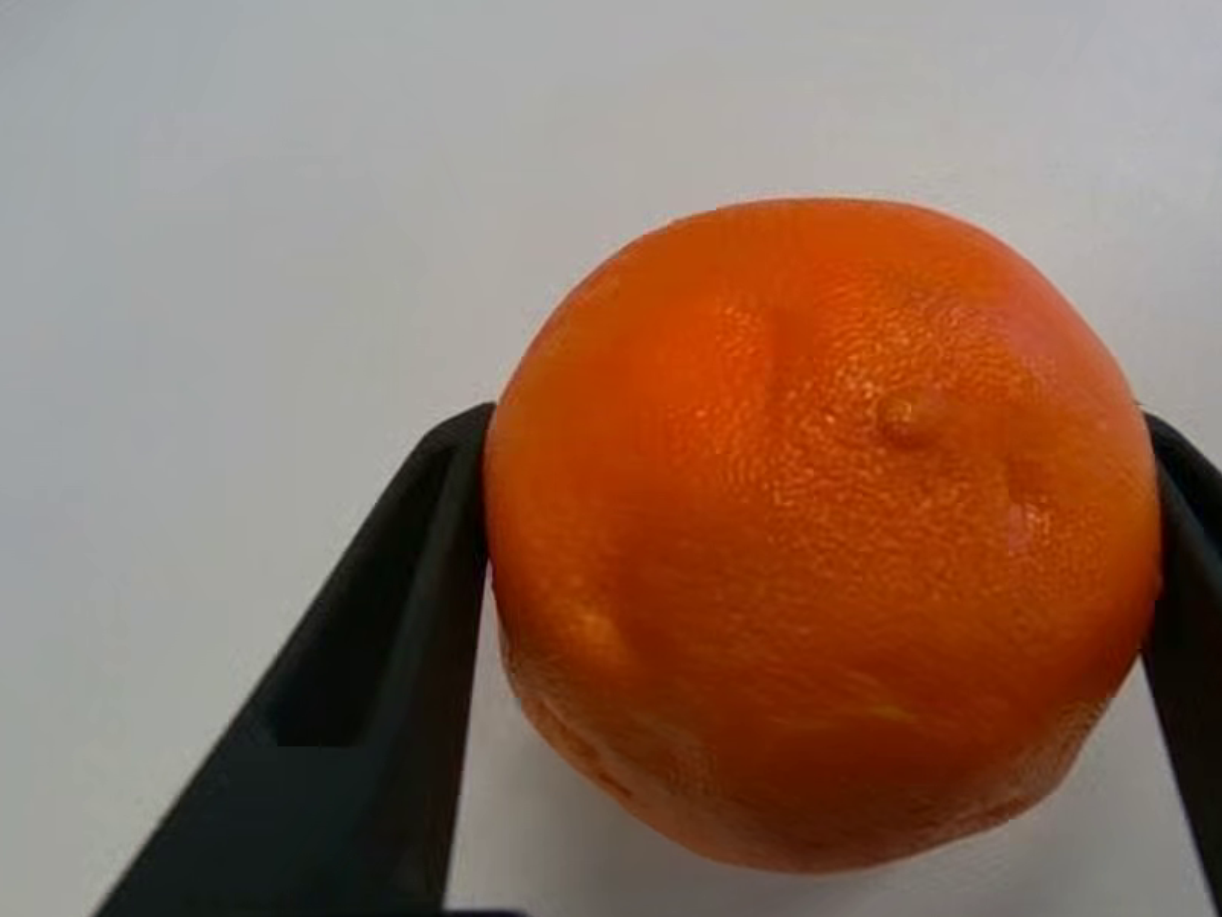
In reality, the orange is 61 mm wide.
